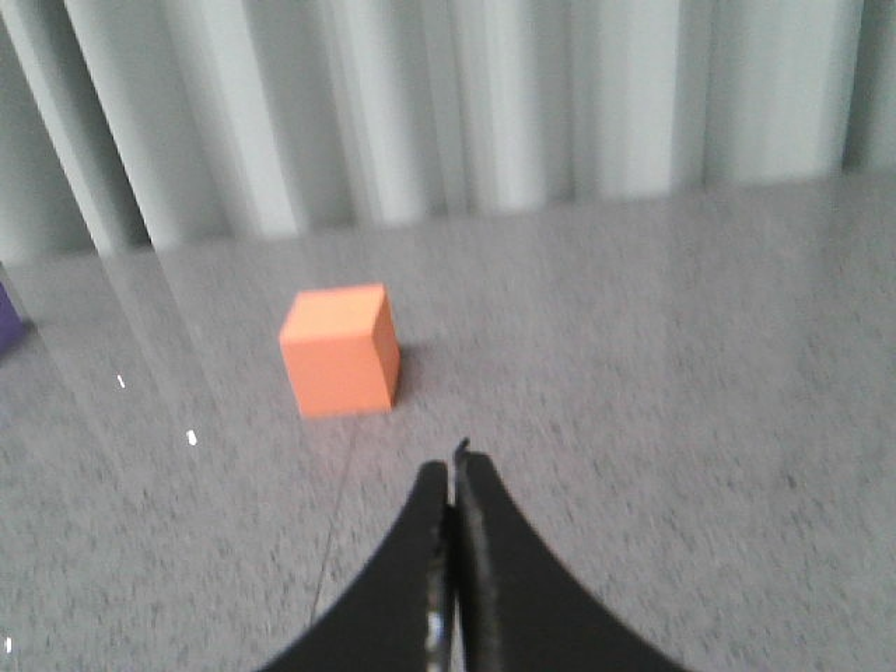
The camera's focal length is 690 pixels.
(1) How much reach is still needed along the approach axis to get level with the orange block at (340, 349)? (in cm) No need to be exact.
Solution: Approximately 29 centimetres
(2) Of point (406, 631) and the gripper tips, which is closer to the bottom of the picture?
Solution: Point (406, 631)
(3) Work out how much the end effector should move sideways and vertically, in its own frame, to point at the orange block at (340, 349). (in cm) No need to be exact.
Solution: 7 centimetres left, then 9 centimetres down
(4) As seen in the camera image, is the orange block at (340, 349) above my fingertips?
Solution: Yes
